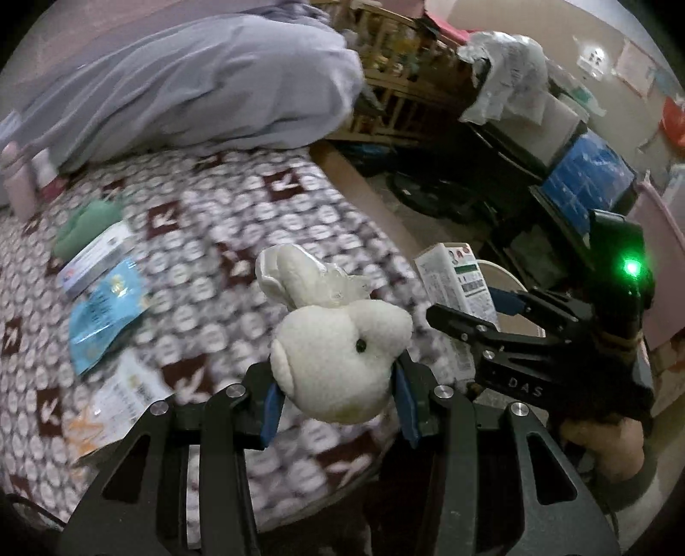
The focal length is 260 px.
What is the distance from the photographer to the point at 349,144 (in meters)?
1.073

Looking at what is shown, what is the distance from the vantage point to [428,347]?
243mm

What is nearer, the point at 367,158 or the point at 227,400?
the point at 227,400

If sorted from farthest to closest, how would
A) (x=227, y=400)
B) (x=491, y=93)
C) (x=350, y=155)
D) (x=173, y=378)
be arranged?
(x=350, y=155) → (x=491, y=93) → (x=173, y=378) → (x=227, y=400)

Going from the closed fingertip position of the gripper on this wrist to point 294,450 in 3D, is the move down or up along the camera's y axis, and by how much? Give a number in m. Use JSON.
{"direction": "down", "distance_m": 0.093}

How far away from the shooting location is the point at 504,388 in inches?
4.15

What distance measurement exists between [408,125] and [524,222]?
0.696 m

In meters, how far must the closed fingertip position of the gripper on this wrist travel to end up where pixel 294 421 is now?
0.095

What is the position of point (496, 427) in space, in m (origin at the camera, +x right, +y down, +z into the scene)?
(0.049, 0.046, 0.061)

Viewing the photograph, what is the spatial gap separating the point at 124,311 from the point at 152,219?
0.485ft

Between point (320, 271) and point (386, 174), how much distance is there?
52.52 inches

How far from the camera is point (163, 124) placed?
28.7 cm

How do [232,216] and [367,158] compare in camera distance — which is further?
[367,158]

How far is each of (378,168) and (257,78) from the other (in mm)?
1034

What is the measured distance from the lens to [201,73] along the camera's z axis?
0.239m

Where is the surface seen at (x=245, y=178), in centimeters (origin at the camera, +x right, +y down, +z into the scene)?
(-12.9, -14.1, 33.2)

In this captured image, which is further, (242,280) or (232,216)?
(232,216)

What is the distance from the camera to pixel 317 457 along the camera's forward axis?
6.55 inches

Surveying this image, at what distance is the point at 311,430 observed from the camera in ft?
0.583

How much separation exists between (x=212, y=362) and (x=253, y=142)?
321 mm

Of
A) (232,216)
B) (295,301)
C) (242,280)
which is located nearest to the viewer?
(295,301)

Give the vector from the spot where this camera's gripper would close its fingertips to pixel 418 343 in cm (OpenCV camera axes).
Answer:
(7.8, 2.7, 11.3)

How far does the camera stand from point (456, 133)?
1.028 metres

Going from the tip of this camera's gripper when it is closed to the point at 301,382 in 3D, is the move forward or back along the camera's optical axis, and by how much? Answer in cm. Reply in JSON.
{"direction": "back", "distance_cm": 4.1}

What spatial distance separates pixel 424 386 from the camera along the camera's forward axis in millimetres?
83

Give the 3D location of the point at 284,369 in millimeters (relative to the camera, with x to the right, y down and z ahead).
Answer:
(-19, 32, 90)

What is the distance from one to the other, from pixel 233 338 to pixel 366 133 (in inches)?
43.69
